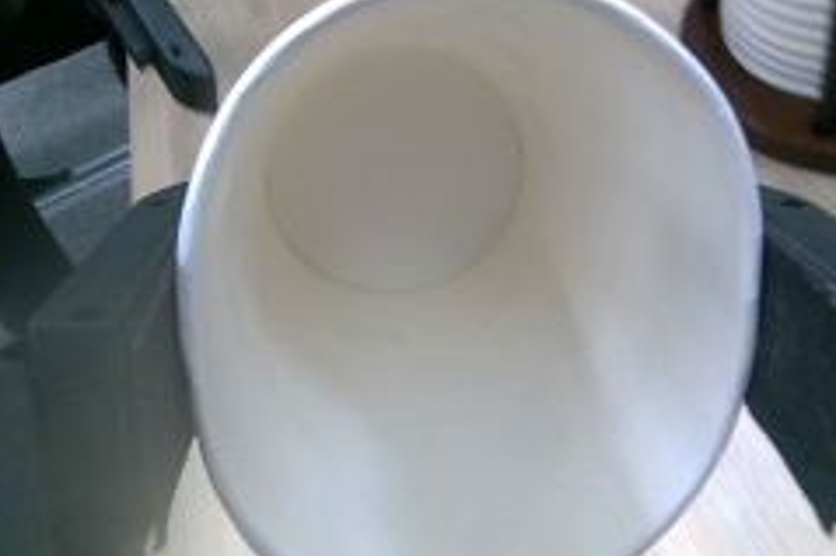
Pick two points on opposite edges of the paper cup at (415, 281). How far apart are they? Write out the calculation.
Physical size ≈ 6.0 cm
Edge pixels: (180, 281), (757, 281)
Apparent size = 757 - 180 = 577 px
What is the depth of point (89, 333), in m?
0.063
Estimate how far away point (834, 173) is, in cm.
21.0
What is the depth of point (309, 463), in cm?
9.1
